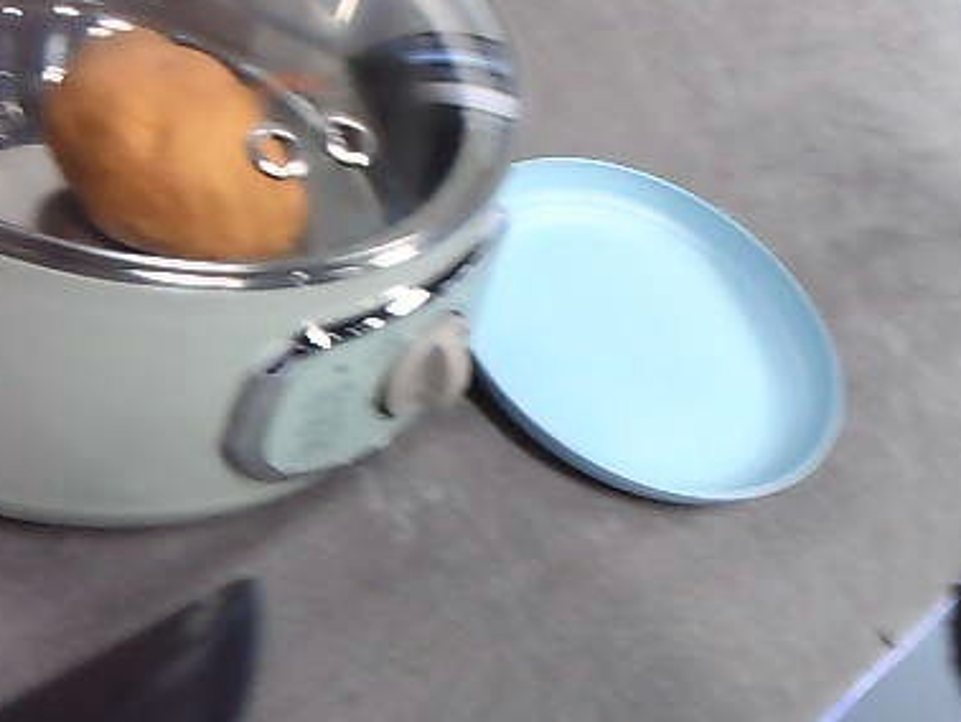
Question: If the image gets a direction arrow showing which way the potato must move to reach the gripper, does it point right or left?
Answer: right

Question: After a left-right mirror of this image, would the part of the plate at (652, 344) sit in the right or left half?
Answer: left

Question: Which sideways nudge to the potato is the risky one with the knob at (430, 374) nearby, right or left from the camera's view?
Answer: right

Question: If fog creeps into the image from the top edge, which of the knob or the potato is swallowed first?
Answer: the potato

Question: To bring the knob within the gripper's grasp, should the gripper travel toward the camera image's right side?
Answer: no

